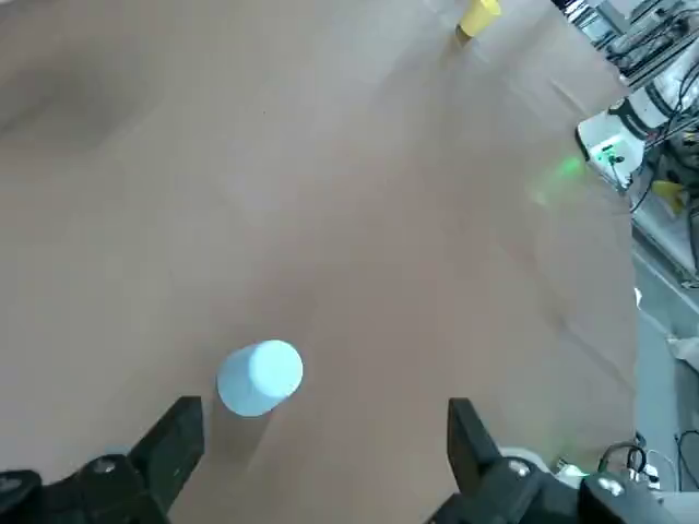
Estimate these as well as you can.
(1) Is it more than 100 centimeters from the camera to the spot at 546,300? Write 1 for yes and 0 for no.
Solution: 0
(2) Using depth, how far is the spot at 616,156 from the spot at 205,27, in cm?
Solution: It's about 107.4 centimeters.
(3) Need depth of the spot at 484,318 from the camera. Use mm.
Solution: I'd say 714 millimeters.
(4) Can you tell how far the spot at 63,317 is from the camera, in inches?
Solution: About 16.2 inches from the camera.
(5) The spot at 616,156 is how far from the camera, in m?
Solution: That's 1.147 meters.
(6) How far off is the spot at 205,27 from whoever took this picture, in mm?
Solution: About 646 millimeters from the camera.
